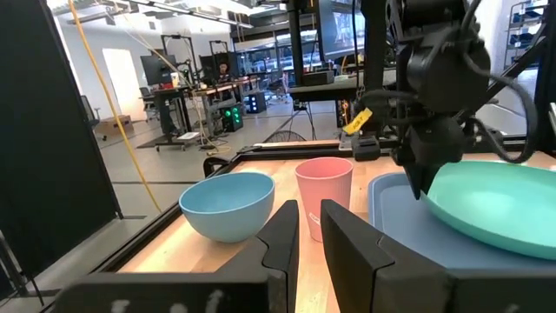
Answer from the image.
Q: For the next grasp on the bowl at (227,212), shift left or shift right?
A: left
Q: side-to-side offset of the tray at (402,217) from fingertips
Report lengths in inches. Round it. Just the number. Count right as positive.
A: 7
Q: Project the fingertip-to-tray at (402,217) vector onto the approach axis: how long is it in inches? Round it. Just the number.
A: 12
Q: camera to the bowl at (227,212) distance pls
Report lengths in inches. Round it. Just the number.
A: 16
